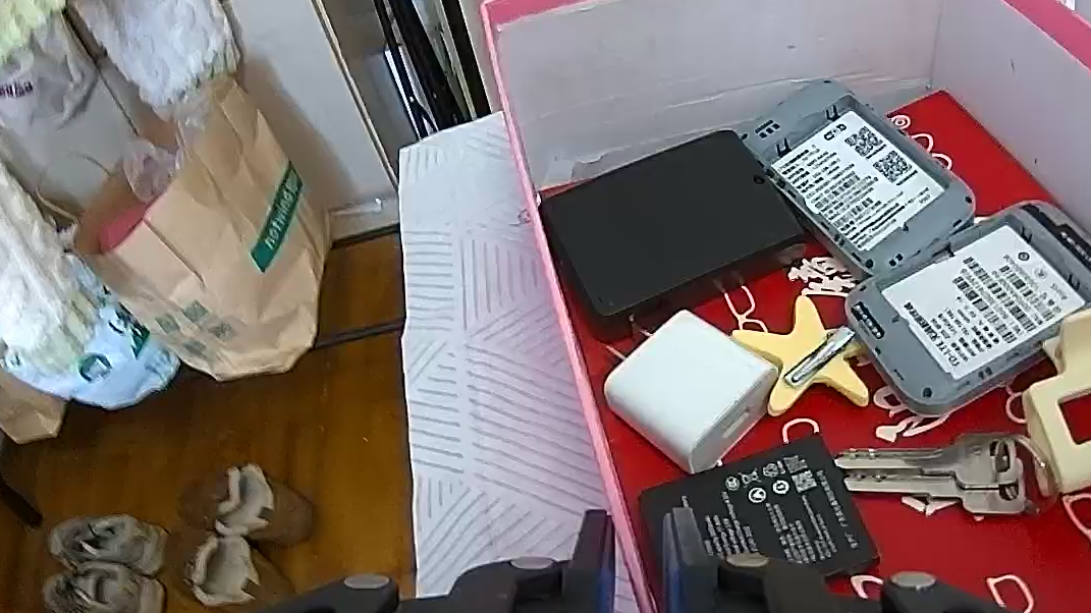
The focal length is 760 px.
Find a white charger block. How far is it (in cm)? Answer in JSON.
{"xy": [688, 389], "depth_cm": 23.9}
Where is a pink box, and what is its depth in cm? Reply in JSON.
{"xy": [620, 63], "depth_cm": 28.8}
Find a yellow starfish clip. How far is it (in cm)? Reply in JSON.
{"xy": [784, 348], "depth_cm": 25.4}
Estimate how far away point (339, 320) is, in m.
1.20
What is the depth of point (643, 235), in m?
0.28
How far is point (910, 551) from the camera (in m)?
0.21
